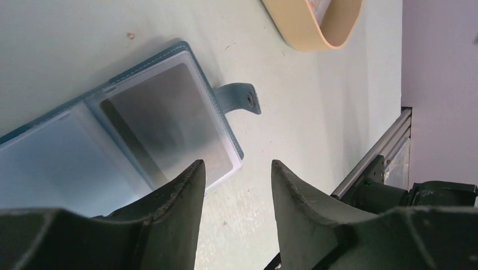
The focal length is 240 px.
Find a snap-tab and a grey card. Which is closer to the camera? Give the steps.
Snap-tab: pixel (242, 98), depth: about 17.4 cm
Grey card: pixel (175, 118), depth: about 15.3 cm
Comparison: 15.3 < 17.4
Answer: grey card
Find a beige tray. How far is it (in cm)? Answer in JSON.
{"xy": [299, 28], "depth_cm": 20.5}
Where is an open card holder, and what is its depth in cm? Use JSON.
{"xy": [51, 163], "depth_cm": 12.0}
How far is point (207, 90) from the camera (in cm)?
16.1
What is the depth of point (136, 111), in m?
0.139
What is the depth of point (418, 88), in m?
0.551
